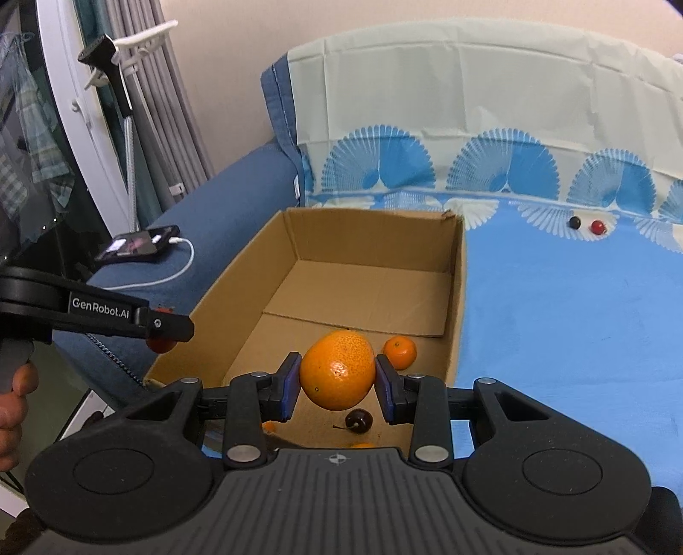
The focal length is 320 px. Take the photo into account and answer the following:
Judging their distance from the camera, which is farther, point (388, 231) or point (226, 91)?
point (226, 91)

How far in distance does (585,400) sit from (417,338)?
238mm

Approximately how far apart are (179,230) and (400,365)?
1.315 feet

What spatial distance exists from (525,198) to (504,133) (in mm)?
155

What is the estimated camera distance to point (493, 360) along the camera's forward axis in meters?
0.37

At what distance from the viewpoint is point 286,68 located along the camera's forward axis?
644 millimetres

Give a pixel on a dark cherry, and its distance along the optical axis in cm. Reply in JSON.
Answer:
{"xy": [358, 420], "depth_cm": 29.9}

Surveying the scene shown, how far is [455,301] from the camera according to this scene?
0.33 meters

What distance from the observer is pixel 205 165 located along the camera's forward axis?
1056 millimetres

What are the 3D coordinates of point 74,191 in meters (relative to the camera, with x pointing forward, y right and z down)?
(1.037, -1.211, -0.433)

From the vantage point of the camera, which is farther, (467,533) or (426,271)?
(426,271)

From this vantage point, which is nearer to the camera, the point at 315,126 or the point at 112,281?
the point at 112,281

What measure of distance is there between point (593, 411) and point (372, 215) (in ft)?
1.32

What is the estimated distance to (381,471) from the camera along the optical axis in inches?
2.08

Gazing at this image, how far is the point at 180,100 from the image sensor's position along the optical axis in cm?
88.3

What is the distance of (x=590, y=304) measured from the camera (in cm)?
38.6

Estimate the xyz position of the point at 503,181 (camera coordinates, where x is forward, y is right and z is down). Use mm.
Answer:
(622, 370, -236)

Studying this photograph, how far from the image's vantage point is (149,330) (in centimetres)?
13.8
